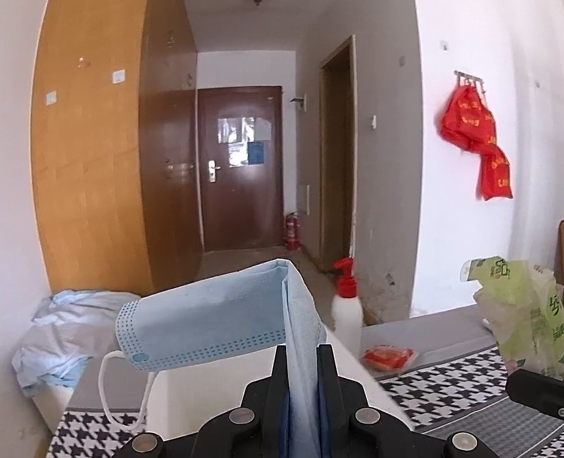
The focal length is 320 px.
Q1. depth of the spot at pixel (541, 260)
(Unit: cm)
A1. Around 164 cm.

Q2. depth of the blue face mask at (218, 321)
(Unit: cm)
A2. Around 12 cm.

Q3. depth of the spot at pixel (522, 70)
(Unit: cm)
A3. Around 133 cm.

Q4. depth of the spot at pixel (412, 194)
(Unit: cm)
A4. Around 146 cm.

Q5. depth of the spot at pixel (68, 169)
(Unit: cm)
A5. Around 118 cm.

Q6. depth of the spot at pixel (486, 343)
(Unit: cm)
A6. Around 50 cm.

